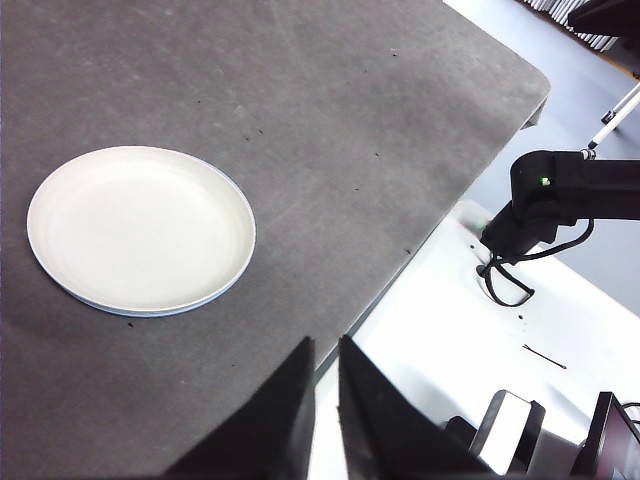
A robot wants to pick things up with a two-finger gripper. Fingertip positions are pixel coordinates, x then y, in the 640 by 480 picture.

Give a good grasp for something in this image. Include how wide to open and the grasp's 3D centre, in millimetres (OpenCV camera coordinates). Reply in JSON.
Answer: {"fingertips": [[19, 260], [57, 248]], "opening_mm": 32, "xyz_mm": [-266, 13, 420]}

